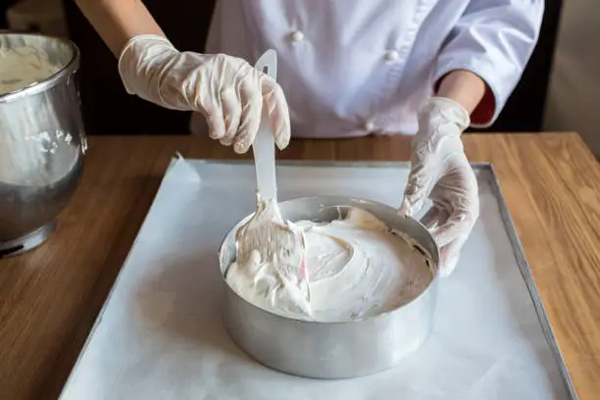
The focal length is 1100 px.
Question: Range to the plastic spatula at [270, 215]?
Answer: The plastic spatula at [270, 215] sits about 102.8 cm away.

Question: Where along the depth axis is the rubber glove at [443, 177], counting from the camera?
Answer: The rubber glove at [443, 177] sits about 112.1 cm away.

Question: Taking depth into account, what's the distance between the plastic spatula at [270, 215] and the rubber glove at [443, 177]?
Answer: That's roughly 20.0 cm.

